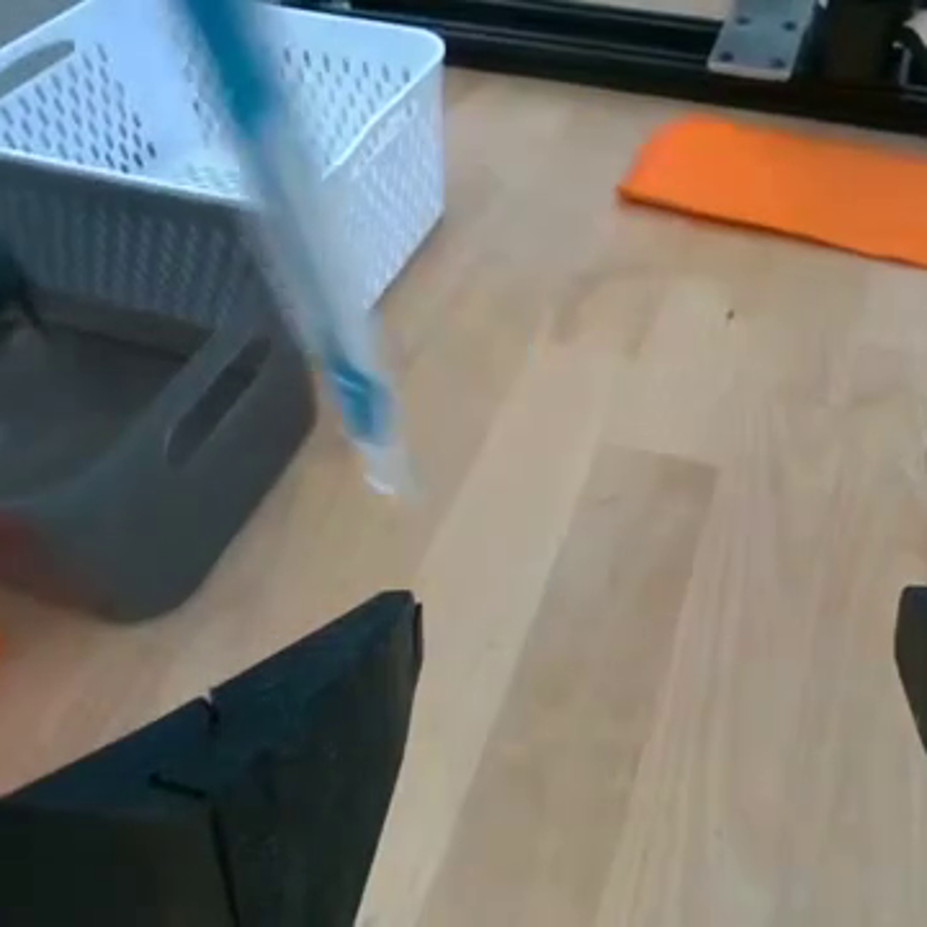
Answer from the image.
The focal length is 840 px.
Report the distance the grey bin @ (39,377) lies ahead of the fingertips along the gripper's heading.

approx. 26.0 centimetres

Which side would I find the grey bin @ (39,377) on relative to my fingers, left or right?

left

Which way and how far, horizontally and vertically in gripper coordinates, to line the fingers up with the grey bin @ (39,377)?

24.8 centimetres to the left and 3.0 centimetres down

